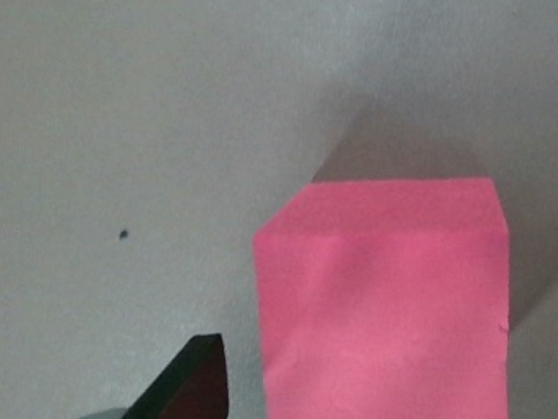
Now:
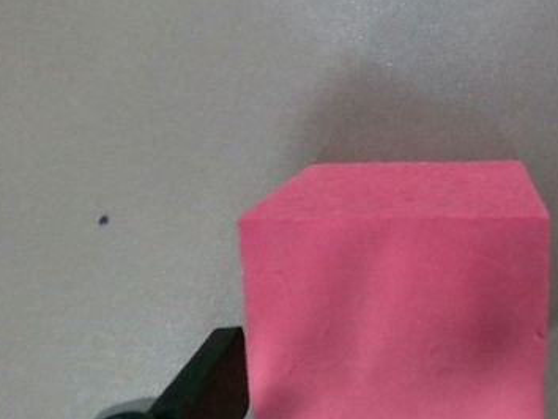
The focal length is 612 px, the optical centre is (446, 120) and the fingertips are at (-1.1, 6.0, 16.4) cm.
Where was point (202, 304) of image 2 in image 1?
[212, 307]
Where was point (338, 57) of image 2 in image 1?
[330, 89]
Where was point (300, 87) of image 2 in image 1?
[297, 115]
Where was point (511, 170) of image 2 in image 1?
[482, 188]
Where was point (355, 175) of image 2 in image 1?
[348, 194]
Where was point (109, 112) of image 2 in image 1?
[127, 139]
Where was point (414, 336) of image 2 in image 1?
[400, 331]
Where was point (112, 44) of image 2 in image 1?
[130, 80]
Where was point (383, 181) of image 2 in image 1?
[372, 200]
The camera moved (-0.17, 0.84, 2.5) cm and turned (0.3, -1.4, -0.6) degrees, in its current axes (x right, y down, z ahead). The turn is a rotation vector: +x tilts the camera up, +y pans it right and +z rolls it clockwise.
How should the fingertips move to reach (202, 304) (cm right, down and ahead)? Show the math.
Same point in image 1: (212, 307)
Lens distortion: small
Corrected for the turn = (212, 307) rotated by (-0.3, 1.4, 0.6) degrees = (227, 306)
Shift in x = 227 − 202 = 25 px
Pixels from centre = 227 − 446 = -219 px
Depth = (focal length × move right − pixels from centre × move ahead) ÷ shift = (612 × (-0.17) − (-219) × 2.5) ÷ 25 = (-104.04 − (-547.5)) ÷ 25 = 443.46 ÷ 25 = 17.7 cm
Right of the camera = (x − centre x) × depth ÷ focal length = (202 − 446) × 17.7 ÷ 612 = -7.1 cm
Down from the camera = (y − centre y) × depth ÷ focal length = (304 − 120) × 17.7 ÷ 612 = 5.3 cm
From the fingertips = (right, down, depth) − fingertips = (-7.1, 5.3, 17.7) − (-1.1, 6.0, 16.4) = (-6.0, -0.7, 1.3) cm
Is that point where the fingertips would close? no
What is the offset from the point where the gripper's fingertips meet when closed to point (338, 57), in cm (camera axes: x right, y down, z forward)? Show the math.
Same point in image 1: (330, 89)
Lens distortion: small
Corrected for the turn = (330, 89) rotated by (-0.3, 1.4, 0.6) degrees = (346, 91)
Shift in y = 91 − 57 = 34 px
Pixels from centre = 91 − 120 = -29 px
Depth = (focal length × move down − pixels from centre × move ahead) ÷ shift = (612 × 0.84 − (-29) × 2.5) ÷ 34 = (514.08 − (-72.5)) ÷ 34 = 586.58 ÷ 34 = 17.3 cm
Right of the camera = (x − centre x) × depth ÷ focal length = (338 − 446) × 17.3 ÷ 612 = -3.1 cm
Down from the camera = (y − centre y) × depth ÷ focal length = (57 − 120) × 17.3 ÷ 612 = -1.8 cm
From the fingertips = (right, down, depth) − fingertips = (-3.1, -1.8, 17.3) − (-1.1, 6.0, 16.4) = (-2.0, -7.8, 0.9) cm
Is that point where the fingertips would close? no
